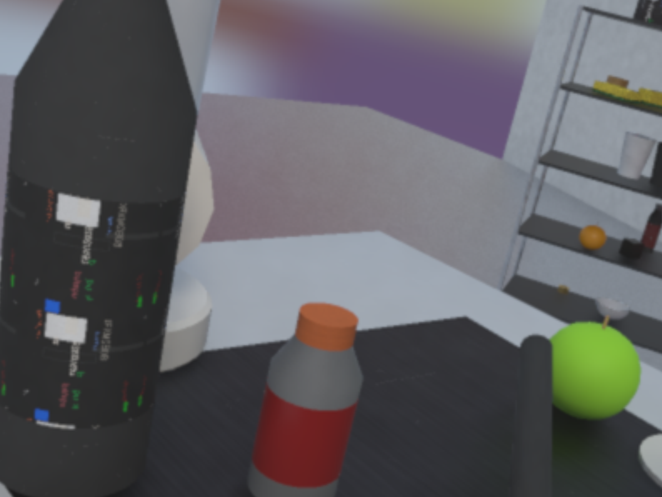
which one is more distant the spot at [185, 52] or the spot at [72, 264] the spot at [185, 52]
Relative to the camera, is the spot at [227, 411] farther off than the spot at [59, 235]? yes
Along the viewing direction, how far away is the bottle at [95, 194] in cm? ~37.4 centimetres
What distance is the spot at [25, 67] from the camera at in cm? ~37.9 centimetres
The spot at [27, 301] — depth in cm? ~39.2 centimetres
Let me know the depth of the spot at [64, 179]. I need it in cm. ~37.2 centimetres
